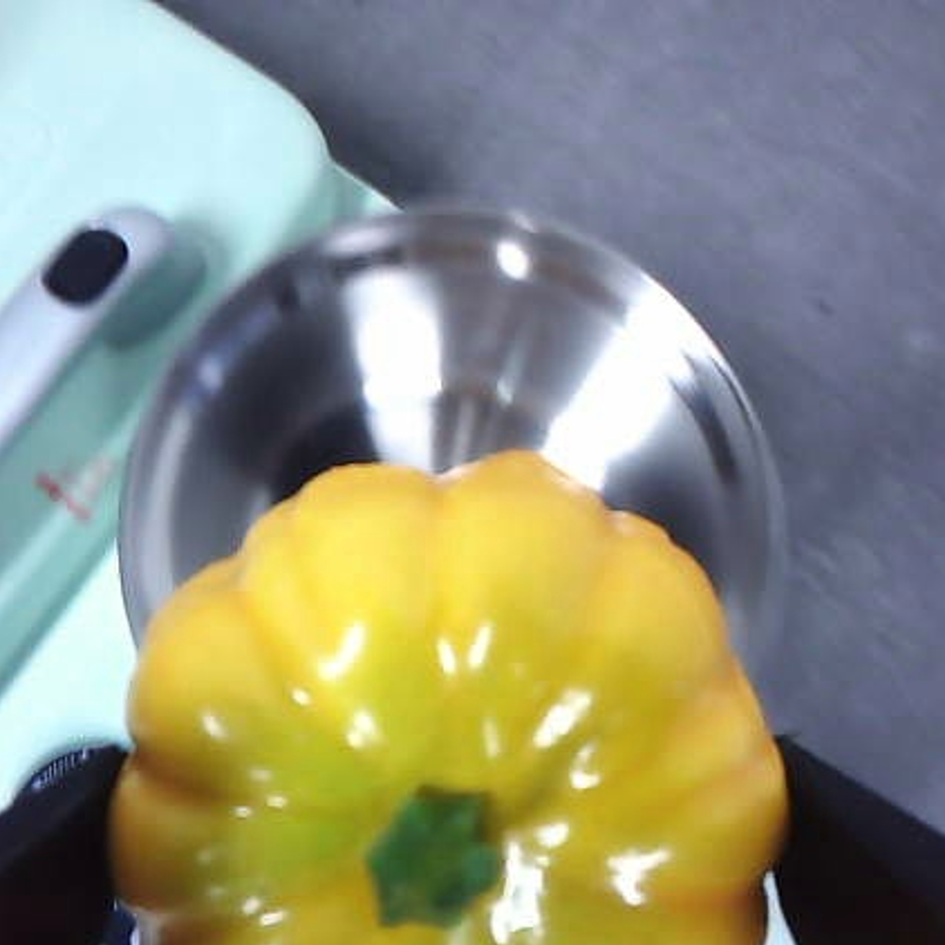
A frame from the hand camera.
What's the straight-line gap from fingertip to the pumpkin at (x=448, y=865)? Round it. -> 3 cm
